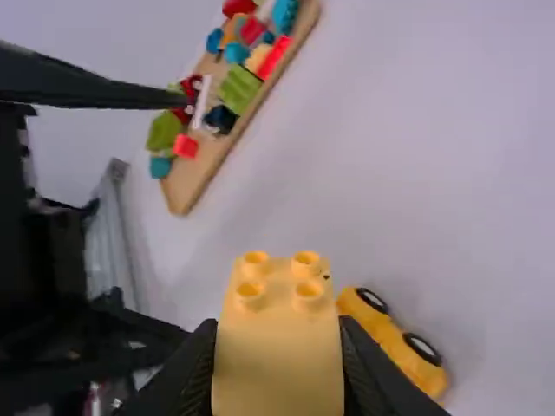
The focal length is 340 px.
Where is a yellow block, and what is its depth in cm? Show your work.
Pixel: (278, 363)
Endpoints: (217, 333), (339, 333)
Size in the image = 339 - 217 = 122 px
Real size ≈ 3.0 cm
Distance from the camera = focal length × real size / size in the image = 340 × 3.0 / 122 = 8.4 cm
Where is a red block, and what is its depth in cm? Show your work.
Pixel: (186, 147)
Endpoints: (175, 143), (197, 150)
Size in the image = √((197 - 175)² + (150 - 143)²) = 23 px
Real size ≈ 3.7 cm
Distance from the camera = focal length × real size / size in the image = 340 × 3.7 / 23 = 54.7 cm
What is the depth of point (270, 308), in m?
0.09
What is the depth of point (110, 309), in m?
0.17
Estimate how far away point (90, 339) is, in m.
0.16
